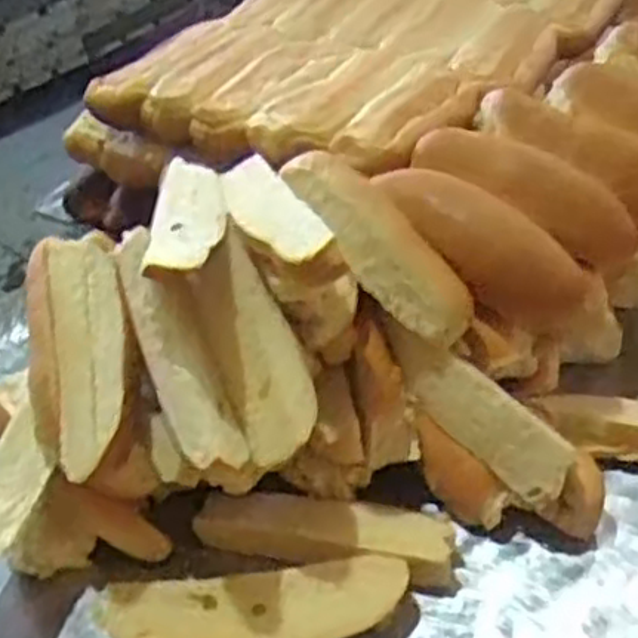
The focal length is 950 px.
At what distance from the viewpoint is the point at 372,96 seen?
2.143 feet

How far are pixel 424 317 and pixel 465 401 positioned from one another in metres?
0.053

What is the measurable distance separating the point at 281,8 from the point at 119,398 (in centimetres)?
48.0

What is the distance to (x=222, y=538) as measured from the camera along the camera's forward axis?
54.9 centimetres

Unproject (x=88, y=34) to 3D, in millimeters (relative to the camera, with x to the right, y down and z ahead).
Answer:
(-653, -804, 2667)

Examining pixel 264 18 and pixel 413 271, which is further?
pixel 264 18

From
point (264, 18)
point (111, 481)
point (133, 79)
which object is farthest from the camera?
point (264, 18)

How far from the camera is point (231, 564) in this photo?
0.555 metres

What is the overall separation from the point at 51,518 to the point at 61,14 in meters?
2.312

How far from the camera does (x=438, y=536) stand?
0.514 m

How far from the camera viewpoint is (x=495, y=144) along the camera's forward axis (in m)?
0.600

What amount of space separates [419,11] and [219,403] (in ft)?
1.595

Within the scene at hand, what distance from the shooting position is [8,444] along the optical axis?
543 mm

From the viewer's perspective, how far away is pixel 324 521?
0.537m

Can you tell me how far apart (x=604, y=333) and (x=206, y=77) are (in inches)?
13.56

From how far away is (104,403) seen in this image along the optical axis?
1.663ft

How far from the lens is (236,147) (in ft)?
2.223

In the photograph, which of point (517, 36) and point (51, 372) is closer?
point (51, 372)

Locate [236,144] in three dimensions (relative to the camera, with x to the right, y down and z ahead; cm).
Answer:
(-5.9, -12.5, 67.6)

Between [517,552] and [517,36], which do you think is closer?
[517,552]

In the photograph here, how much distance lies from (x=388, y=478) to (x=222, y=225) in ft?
0.572

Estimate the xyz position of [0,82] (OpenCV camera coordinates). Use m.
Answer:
(-0.837, -0.625, 2.507)

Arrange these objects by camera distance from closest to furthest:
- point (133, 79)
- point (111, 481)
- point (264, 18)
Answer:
point (111, 481), point (133, 79), point (264, 18)
